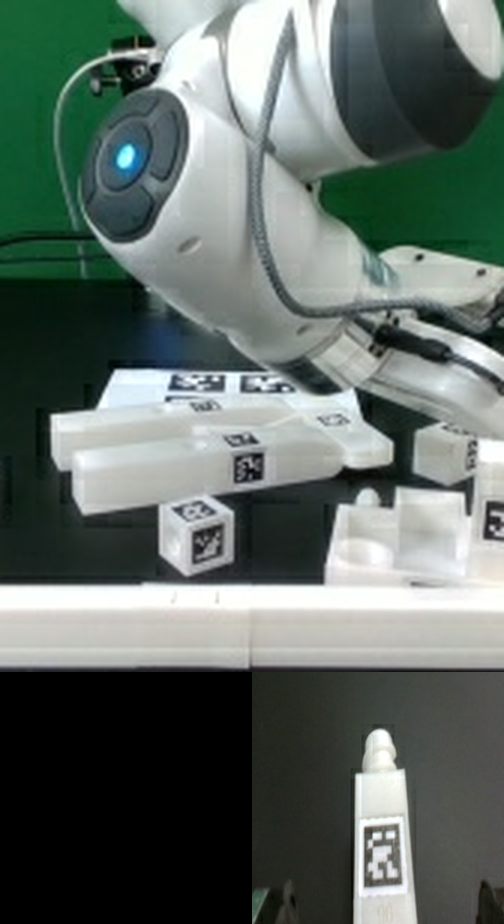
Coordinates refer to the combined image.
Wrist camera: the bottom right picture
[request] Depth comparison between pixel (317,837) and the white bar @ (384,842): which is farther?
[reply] pixel (317,837)
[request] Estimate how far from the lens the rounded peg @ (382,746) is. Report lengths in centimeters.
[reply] approximately 14.7 centimeters
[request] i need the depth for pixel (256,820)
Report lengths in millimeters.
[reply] approximately 161 millimeters
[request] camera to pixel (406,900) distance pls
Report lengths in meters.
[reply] approximately 0.107 meters
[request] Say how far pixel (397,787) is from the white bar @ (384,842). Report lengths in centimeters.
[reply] approximately 2.2 centimeters
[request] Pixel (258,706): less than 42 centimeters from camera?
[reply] yep
